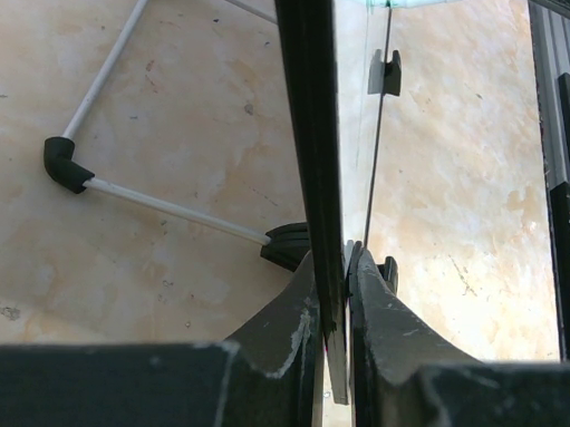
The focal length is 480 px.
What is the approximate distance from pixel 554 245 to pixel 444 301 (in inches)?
6.09

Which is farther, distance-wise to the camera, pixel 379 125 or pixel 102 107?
pixel 379 125

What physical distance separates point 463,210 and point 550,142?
7.48 inches

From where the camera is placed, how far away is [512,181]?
1.255 feet

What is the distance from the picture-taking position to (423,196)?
12.48 inches

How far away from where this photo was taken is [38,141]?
0.21 meters

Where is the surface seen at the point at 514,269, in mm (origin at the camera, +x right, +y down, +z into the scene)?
(166, 40, 333)

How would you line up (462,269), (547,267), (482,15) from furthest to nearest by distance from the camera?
(482,15), (547,267), (462,269)

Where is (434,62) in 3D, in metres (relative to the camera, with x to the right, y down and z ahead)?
(0.128, -0.129, 0.398)

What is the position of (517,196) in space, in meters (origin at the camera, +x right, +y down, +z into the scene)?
(0.189, -0.014, 0.375)

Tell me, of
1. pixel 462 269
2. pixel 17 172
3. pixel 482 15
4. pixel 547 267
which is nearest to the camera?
pixel 17 172

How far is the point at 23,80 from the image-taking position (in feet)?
0.72

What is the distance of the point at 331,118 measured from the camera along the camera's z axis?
6.7 cm

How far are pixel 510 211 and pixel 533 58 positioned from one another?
0.26 metres

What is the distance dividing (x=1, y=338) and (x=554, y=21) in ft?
2.25

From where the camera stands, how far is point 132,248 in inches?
8.29

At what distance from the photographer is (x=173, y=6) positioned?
280mm

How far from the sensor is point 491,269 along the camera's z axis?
320 mm

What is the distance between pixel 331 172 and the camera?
7.4 cm

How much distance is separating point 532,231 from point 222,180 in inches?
10.20

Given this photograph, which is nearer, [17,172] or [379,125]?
[17,172]

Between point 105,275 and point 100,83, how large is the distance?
9.5cm

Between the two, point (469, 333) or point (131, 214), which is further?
point (469, 333)
